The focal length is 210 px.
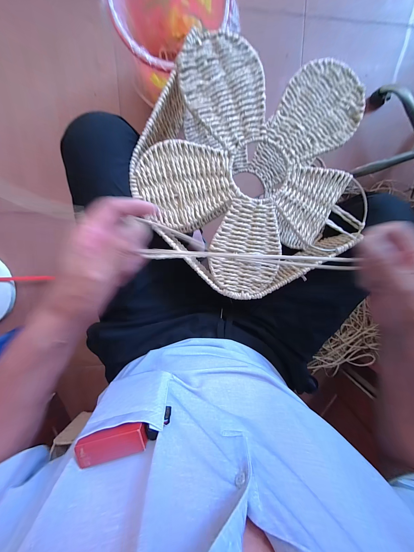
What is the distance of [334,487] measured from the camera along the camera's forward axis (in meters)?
0.19

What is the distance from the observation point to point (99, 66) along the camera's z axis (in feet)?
2.16

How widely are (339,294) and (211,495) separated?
329 millimetres

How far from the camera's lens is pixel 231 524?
13.3 centimetres

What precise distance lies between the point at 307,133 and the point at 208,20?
49.5cm

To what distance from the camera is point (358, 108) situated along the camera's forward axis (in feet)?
0.94

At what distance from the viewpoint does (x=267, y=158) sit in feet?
1.31

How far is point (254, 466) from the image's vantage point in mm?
184

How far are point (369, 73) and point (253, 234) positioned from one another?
0.88 m

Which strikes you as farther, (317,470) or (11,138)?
(11,138)

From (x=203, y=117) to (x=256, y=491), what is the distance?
41.5 cm

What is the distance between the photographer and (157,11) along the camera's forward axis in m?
0.54

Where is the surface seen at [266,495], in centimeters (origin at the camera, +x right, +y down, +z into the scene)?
(5.0, 18.1, 16.3)

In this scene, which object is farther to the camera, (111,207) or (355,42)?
(355,42)

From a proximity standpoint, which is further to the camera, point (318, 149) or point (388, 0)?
point (388, 0)

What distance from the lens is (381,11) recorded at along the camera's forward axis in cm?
66.5

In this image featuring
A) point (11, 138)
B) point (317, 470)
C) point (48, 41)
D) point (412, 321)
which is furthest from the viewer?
point (11, 138)

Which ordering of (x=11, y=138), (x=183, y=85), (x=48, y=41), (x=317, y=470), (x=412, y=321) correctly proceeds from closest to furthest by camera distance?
(x=317, y=470) < (x=412, y=321) < (x=183, y=85) < (x=48, y=41) < (x=11, y=138)

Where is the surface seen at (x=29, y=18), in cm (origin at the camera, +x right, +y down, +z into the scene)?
(-49.2, -71.7, 61.1)

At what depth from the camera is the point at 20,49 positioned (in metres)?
0.62

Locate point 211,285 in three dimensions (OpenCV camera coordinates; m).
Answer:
(0.007, 0.015, 0.317)

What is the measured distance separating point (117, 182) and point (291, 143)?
25.0 centimetres

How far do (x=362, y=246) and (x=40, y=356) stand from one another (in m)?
0.39
